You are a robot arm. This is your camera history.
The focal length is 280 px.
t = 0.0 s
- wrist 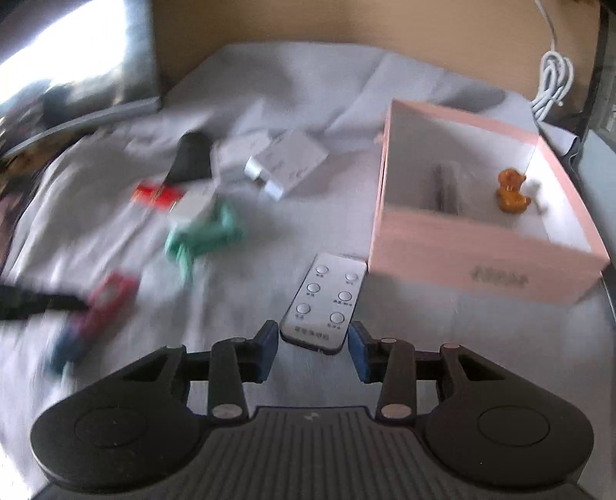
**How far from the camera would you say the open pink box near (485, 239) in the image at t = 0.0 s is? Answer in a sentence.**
The photo places the open pink box near (485, 239) in the image at t = 0.0 s at a depth of 0.156 m.

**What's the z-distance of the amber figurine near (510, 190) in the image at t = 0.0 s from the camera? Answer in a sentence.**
Relative to the camera, the amber figurine near (510, 190) in the image at t = 0.0 s sits at a depth of 0.241 m.

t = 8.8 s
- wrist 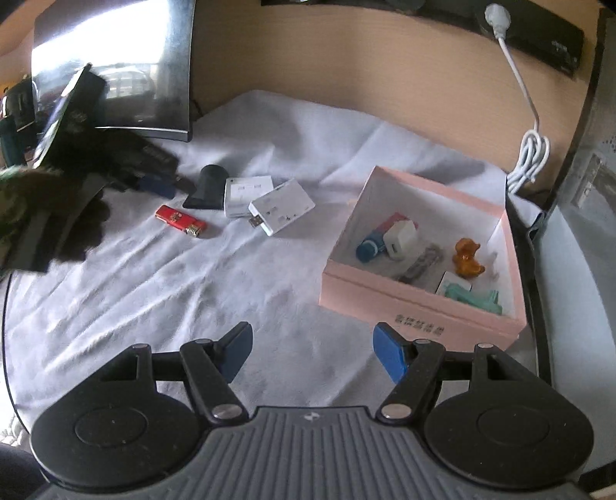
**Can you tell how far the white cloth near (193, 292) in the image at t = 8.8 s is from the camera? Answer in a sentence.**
Along the camera's viewing axis, the white cloth near (193, 292) in the image at t = 8.8 s is 0.286 m out.

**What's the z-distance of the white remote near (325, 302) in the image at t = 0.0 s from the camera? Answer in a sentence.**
The depth of the white remote near (325, 302) in the image at t = 0.0 s is 0.188 m.

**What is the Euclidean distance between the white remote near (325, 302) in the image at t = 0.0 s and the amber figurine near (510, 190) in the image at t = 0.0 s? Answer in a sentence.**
The distance separating the white remote near (325, 302) in the image at t = 0.0 s and the amber figurine near (510, 190) in the image at t = 0.0 s is roughly 0.230 m.

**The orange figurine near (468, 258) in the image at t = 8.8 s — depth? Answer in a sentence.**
The depth of the orange figurine near (468, 258) in the image at t = 8.8 s is 0.316 m.

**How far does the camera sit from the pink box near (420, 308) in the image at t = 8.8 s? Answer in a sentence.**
The photo places the pink box near (420, 308) in the image at t = 8.8 s at a depth of 0.234 m.

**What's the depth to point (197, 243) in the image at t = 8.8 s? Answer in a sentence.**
The camera sees point (197, 243) in the image at t = 8.8 s at a depth of 0.340 m.

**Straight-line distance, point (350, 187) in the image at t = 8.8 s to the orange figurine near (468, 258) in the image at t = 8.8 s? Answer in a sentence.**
The straight-line distance between point (350, 187) in the image at t = 8.8 s and the orange figurine near (468, 258) in the image at t = 8.8 s is 0.193 m.

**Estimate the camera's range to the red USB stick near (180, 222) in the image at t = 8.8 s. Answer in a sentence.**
Relative to the camera, the red USB stick near (180, 222) in the image at t = 8.8 s sits at a depth of 0.348 m.

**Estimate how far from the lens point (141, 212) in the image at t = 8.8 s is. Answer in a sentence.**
From the lens, point (141, 212) in the image at t = 8.8 s is about 0.369 m away.

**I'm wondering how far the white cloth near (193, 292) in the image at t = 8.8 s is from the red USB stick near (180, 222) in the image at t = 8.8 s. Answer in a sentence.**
From the red USB stick near (180, 222) in the image at t = 8.8 s to the white cloth near (193, 292) in the image at t = 8.8 s it is 0.115 m.

